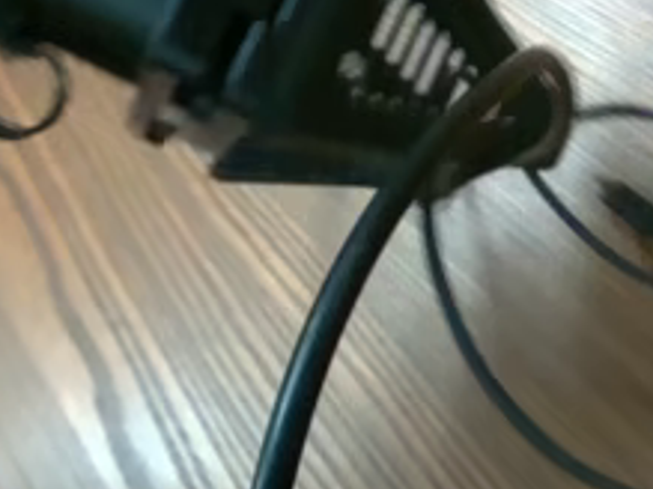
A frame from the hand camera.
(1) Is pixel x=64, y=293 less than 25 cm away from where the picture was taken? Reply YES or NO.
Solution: NO
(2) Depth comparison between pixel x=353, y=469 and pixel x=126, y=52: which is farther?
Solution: pixel x=353, y=469
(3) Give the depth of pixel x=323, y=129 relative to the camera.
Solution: approximately 21.4 cm
